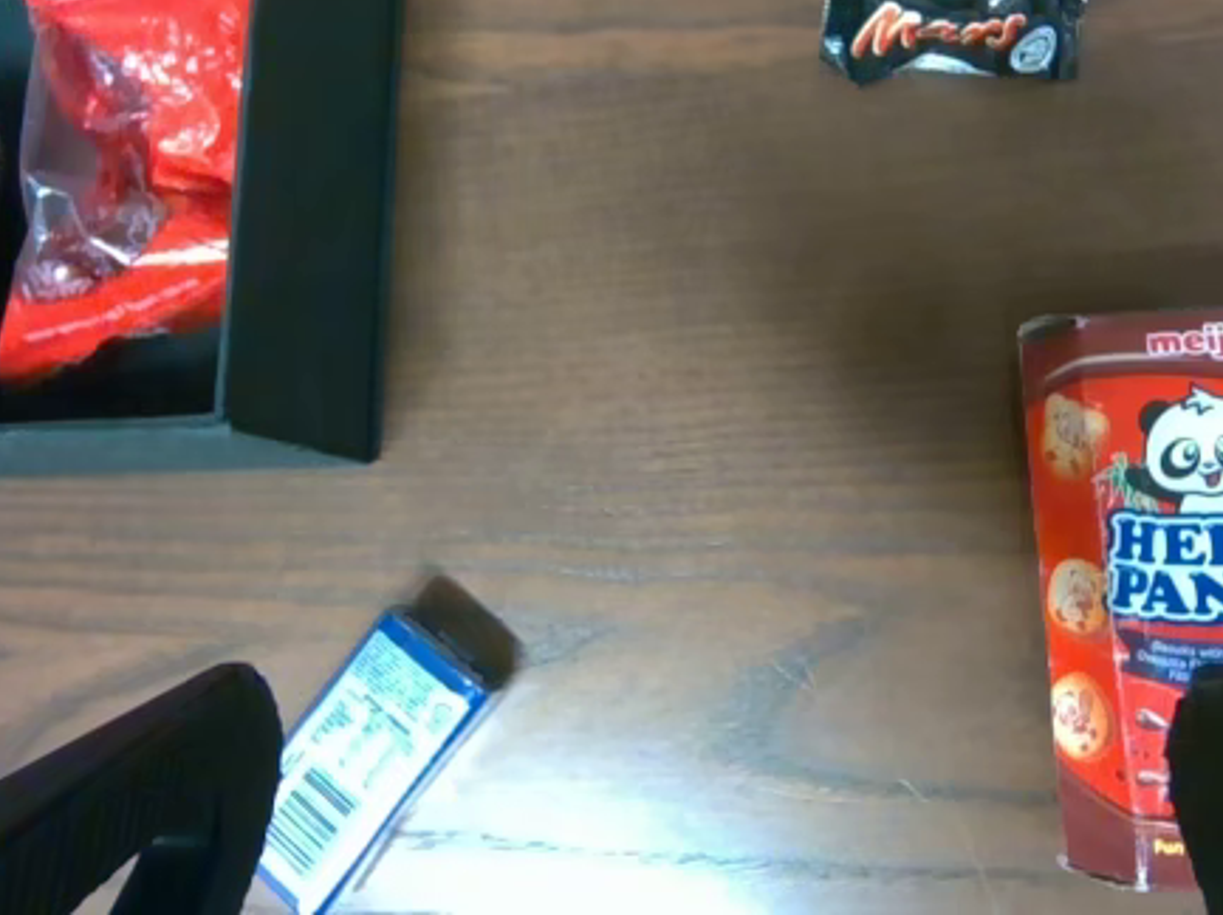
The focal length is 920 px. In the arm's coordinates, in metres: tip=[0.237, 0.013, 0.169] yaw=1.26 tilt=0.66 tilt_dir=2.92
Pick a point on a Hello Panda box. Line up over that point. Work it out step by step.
Hello Panda box: at (1176, 495)
Spot straight below the gripper: (765, 659)
Gap right in the picture ~ 0.105 m
Gap up in the picture ~ 0.042 m
Picture right, in the arm's axes = (cos(yaw), sin(yaw)) = (cos(1.26), sin(1.26)) = (0.306, 0.952)
Picture up, in the arm's axes = (-sin(yaw), cos(yaw)) = (-0.952, 0.306)
Move = gap right * picture right + gap up * picture up = 0.105 * (0.306, 0.952) + 0.042 * (-0.952, 0.306) = (-0.008, 0.113) m
New position = tip + move = (0.237, 0.013) + (-0.008, 0.113) = (0.229, 0.126) m
Distance to move = sqrt((-0.008)**2 + 0.113**2) = 0.113 m
Lined up before the move (within 0.02 m)? 0.113 >= 0.02, so no
